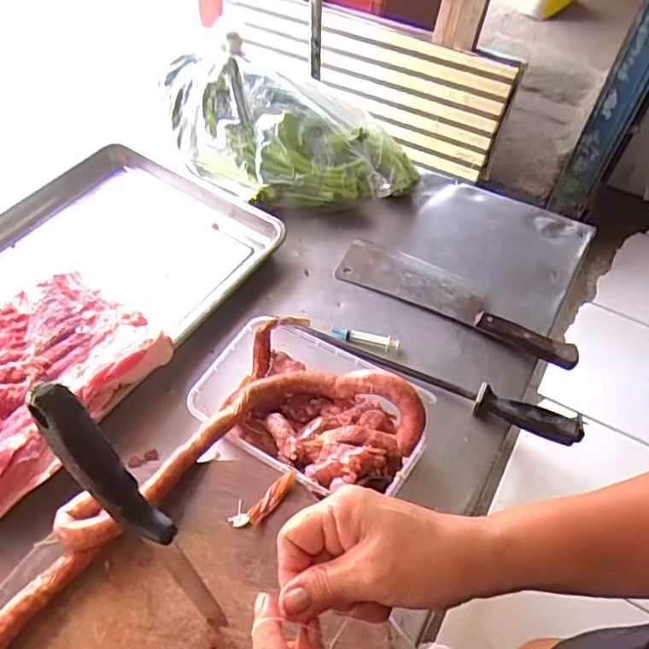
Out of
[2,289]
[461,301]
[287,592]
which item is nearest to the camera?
[287,592]

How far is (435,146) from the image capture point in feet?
4.84

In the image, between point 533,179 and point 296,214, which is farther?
point 533,179

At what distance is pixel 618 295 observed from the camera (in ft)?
5.59

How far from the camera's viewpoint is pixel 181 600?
51.0 centimetres

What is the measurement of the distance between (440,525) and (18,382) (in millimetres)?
569

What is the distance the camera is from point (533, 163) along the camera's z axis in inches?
78.55

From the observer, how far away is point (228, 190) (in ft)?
2.99

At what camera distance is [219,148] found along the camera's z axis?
914 millimetres

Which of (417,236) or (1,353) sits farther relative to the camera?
(417,236)

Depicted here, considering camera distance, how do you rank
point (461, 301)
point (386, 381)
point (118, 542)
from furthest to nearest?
point (461, 301)
point (386, 381)
point (118, 542)

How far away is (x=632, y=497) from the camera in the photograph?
0.33 meters

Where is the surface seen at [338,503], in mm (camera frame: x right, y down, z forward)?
(8, 103, 329)

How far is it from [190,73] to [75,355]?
1.605 ft

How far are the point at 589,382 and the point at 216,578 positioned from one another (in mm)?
1254

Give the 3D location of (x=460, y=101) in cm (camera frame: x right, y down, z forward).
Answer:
(33.4, -54.7, 139.6)

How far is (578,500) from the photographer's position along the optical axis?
334 millimetres

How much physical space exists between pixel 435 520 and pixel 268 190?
0.66 m

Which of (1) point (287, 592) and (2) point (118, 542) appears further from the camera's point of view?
(2) point (118, 542)

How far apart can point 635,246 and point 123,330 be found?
1.66 meters

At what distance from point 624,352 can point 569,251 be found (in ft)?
2.61

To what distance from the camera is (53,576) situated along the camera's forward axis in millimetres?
502

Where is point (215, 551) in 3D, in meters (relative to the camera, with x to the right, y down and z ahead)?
(-0.102, 0.213, 0.537)
